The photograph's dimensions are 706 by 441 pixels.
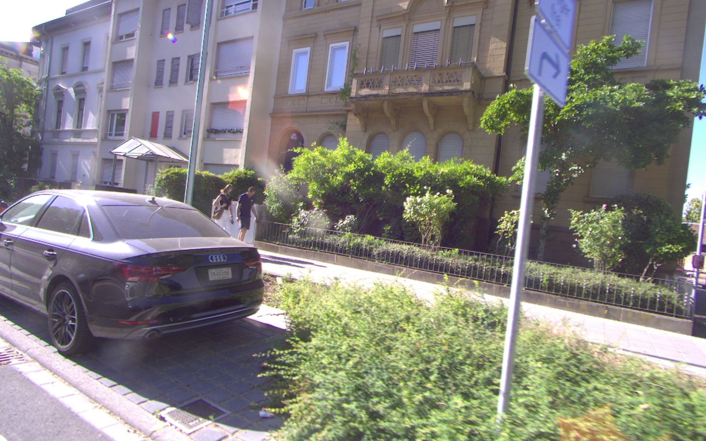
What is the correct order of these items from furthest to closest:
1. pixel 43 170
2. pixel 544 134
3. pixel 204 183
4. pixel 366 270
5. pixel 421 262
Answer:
pixel 43 170, pixel 204 183, pixel 366 270, pixel 421 262, pixel 544 134

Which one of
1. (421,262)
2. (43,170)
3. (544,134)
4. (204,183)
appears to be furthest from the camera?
(43,170)

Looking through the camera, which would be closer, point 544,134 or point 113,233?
point 544,134

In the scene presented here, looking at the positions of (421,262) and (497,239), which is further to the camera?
(497,239)

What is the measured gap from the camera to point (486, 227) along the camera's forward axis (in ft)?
40.1

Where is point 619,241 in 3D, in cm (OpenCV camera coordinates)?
(604, 45, 876)

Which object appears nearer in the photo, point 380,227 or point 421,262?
point 421,262

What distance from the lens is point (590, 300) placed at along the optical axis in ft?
23.9

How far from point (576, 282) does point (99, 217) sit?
7.89 m

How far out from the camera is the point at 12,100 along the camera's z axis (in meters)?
29.1

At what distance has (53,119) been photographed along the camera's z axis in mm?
30043

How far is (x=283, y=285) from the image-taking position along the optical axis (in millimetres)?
7097

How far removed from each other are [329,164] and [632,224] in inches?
336

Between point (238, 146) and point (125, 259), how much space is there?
15368 millimetres

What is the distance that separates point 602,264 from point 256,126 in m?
14.4

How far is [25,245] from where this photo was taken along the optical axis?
4.08m

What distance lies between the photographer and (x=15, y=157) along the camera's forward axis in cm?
2938

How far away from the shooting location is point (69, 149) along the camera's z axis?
28.4 metres

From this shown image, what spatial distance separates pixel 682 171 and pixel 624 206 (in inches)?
87.1

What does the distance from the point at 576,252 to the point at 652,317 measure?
4818mm

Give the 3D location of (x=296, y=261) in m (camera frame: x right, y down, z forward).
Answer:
(-1.47, 1.04, 10.27)

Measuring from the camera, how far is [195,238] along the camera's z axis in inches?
163

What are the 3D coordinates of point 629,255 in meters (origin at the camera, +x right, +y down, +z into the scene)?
(6.84, 0.84, 9.57)
